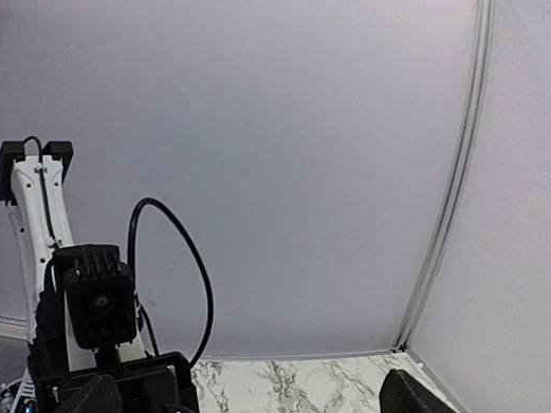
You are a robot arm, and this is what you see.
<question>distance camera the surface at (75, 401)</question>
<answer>Around 7.0 cm.</answer>
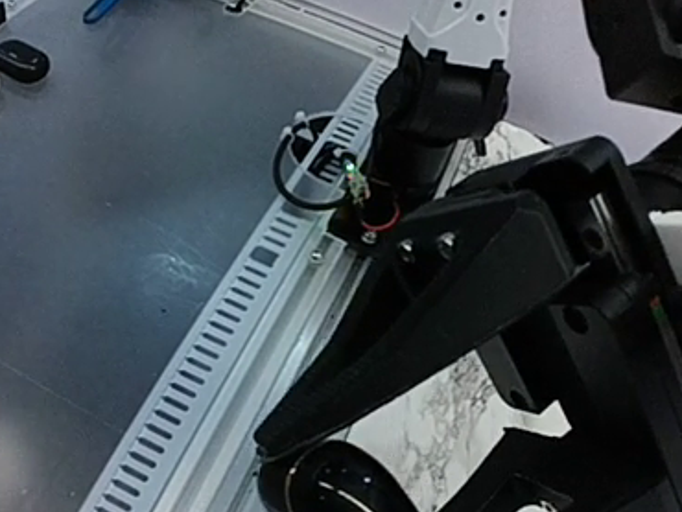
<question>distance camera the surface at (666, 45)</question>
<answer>Around 18.7 cm.</answer>
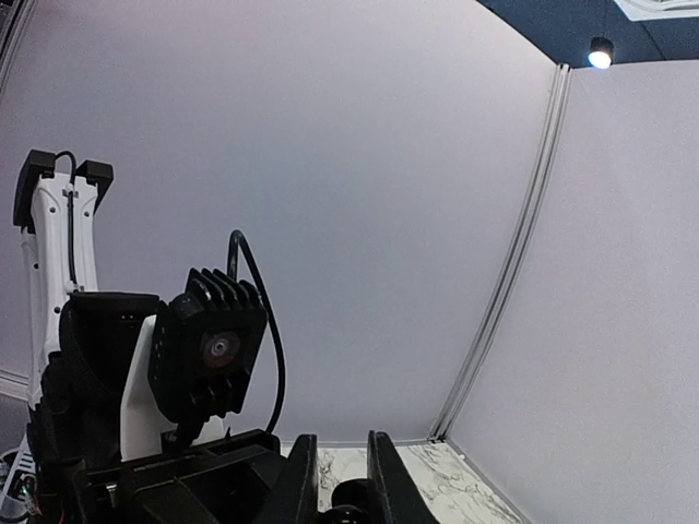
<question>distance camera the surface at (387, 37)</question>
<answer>Around 57.0 cm.</answer>
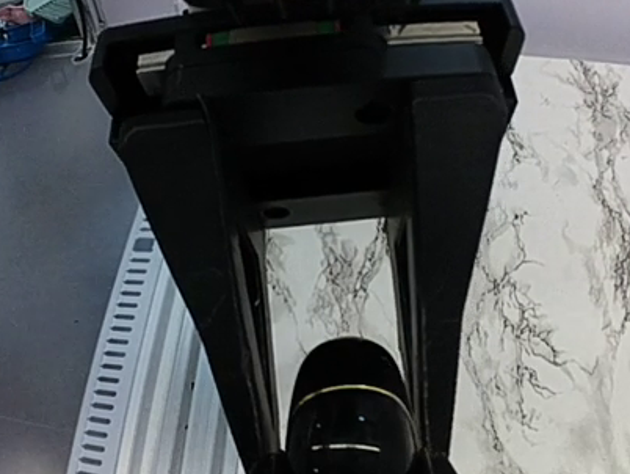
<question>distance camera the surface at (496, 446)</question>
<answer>Around 33.9 cm.</answer>
